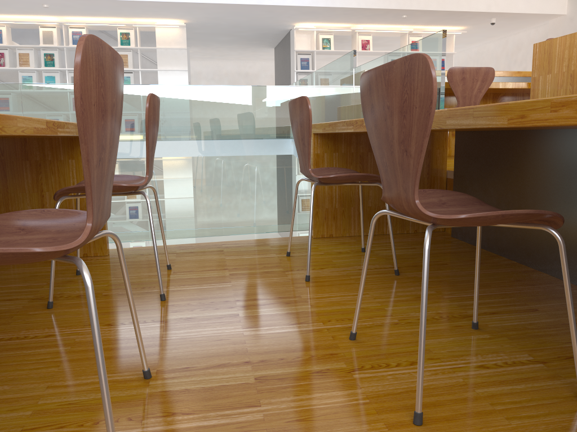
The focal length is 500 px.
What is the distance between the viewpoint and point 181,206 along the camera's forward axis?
2532 millimetres

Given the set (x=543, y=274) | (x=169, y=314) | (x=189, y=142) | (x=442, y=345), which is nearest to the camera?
(x=442, y=345)

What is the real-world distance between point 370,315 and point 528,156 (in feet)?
3.38

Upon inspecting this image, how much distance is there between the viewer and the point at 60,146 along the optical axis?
2.24 meters

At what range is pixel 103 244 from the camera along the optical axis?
234cm

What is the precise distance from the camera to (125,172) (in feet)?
8.00

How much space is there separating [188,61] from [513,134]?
8917mm

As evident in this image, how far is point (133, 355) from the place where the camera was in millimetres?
1273

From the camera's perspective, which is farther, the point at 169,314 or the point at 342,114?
the point at 342,114

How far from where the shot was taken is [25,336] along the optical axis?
1.40 meters

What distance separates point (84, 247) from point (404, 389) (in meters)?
1.74

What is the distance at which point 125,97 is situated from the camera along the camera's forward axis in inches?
94.0

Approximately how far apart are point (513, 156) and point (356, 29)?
6.72 meters

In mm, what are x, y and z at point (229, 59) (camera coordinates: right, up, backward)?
(-1395, 3682, -11724)

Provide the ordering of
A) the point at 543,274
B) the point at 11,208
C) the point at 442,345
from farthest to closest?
the point at 11,208
the point at 543,274
the point at 442,345

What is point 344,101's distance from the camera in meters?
2.67

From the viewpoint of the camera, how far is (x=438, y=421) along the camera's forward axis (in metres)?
0.96

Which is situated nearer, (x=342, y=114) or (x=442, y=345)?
(x=442, y=345)

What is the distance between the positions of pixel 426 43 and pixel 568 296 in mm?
2288

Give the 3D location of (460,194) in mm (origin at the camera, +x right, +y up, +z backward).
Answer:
(446, 56, -1300)

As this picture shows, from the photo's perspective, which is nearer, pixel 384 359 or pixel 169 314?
pixel 384 359

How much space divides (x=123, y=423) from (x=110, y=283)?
1014 mm

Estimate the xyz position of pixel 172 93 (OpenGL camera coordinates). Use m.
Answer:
(-0.57, 0.60, -2.44)
